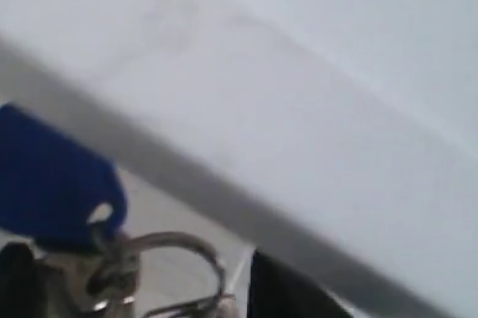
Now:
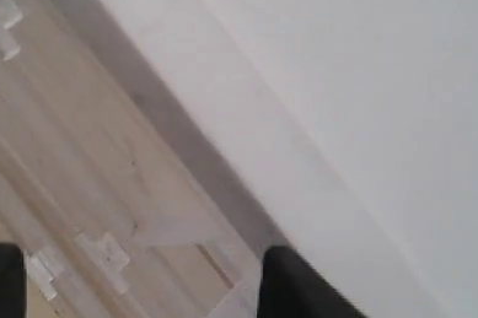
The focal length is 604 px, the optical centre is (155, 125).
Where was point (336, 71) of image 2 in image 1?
out of view
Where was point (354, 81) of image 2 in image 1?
out of view
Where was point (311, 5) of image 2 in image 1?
out of view
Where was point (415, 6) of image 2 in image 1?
out of view
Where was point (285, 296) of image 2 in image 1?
on the gripper
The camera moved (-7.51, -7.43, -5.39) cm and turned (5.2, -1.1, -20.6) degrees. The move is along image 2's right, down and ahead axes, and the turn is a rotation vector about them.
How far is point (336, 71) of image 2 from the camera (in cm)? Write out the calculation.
Same point in image 1: out of view, so can't triangulate
Depth ≈ 14.5 cm
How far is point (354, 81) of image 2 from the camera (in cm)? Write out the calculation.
Same point in image 1: out of view, so can't triangulate
Depth ≈ 14.6 cm
